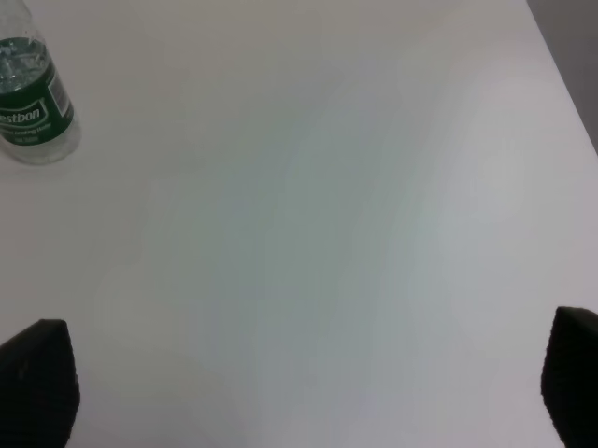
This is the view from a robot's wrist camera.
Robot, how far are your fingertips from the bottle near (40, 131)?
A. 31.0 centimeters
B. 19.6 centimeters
A.
